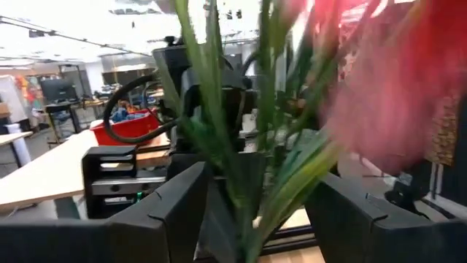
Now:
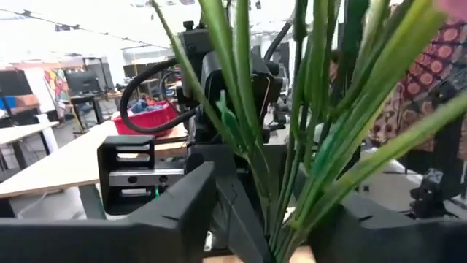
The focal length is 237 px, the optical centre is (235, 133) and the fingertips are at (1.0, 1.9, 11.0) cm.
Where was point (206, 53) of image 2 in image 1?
[186, 69]
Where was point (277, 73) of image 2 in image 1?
[251, 86]
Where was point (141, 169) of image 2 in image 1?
[124, 178]
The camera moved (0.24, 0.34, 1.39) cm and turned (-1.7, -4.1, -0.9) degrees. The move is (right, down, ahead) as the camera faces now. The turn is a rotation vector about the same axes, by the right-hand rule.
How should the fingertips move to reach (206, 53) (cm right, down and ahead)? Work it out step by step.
In image 1: (186, 69)
Lens distortion: small
Corrected for the turn = (186, 69) rotated by (1.7, 4.1, 0.9) degrees = (204, 62)
Disparity in y = 62 - 53 = 9 px, too small to triangulate
Depth ≈ 20.9 cm
Right of the camera = (x - centre x) * depth / focal length = (206 - 235) * 20.9 / 237 = -2.6 cm
Down from the camera = (y - centre y) * depth / focal length = (53 - 133) * 20.9 / 237 = -7.1 cm
Offset = (right, down, depth) - fingertips = (-2.6, -7.1, 20.9) - (1.0, 1.9, 11.0) = (-3.6, -9.0, 9.9) cm
Between the fingers? no
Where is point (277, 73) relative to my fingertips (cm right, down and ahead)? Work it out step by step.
In image 1: (251, 86)
Lens distortion: small
Corrected for the turn = (251, 86) rotated by (1.7, 4.1, 0.9) degrees = (269, 79)
Disparity in x = 269 - 277 = -8 px, too small to triangulate
Depth ≈ 18.0 cm
Right of the camera = (x - centre x) * depth / focal length = (277 - 235) * 18.0 / 237 = 3.2 cm
Down from the camera = (y - centre y) * depth / focal length = (73 - 133) * 18.0 / 237 = -4.6 cm
Offset = (right, down, depth) - fingertips = (3.2, -4.6, 18.0) - (1.0, 1.9, 11.0) = (2.2, -6.5, 7.0) cm
Between the fingers? no
